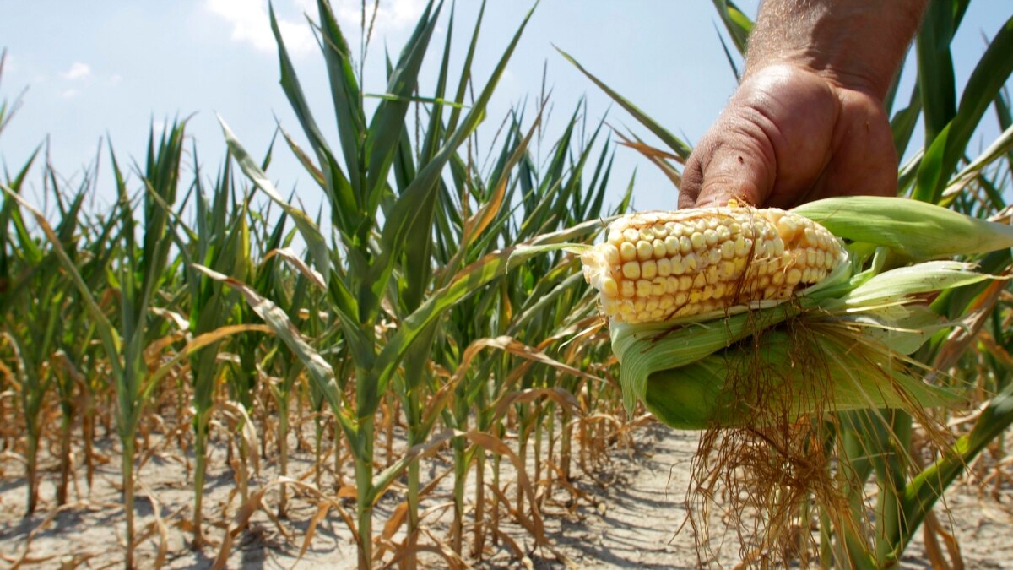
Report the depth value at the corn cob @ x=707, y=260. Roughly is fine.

0.43m

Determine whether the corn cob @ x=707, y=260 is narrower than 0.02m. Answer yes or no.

no

